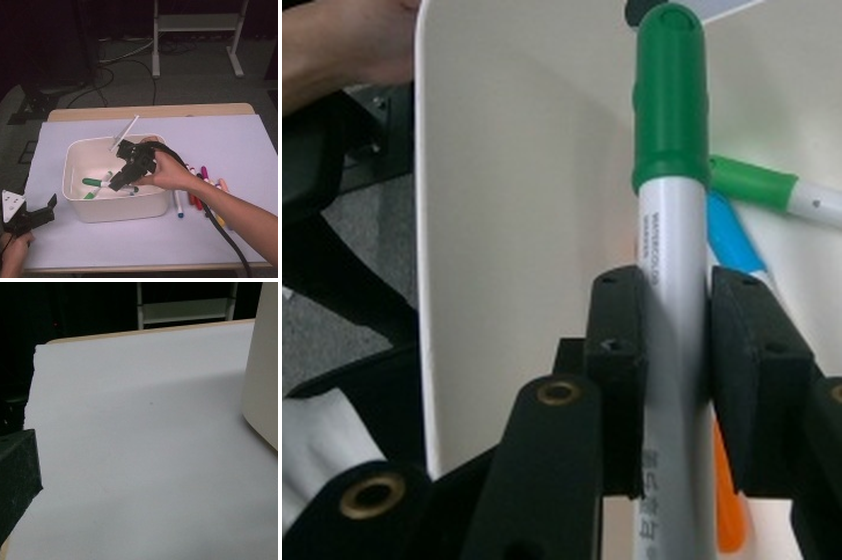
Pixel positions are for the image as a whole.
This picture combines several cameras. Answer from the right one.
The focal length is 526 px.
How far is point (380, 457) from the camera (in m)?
0.356
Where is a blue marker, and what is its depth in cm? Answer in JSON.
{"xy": [736, 249], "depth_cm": 22.0}
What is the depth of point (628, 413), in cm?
7.3
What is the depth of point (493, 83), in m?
0.152
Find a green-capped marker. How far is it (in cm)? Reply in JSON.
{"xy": [671, 114], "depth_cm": 10.9}
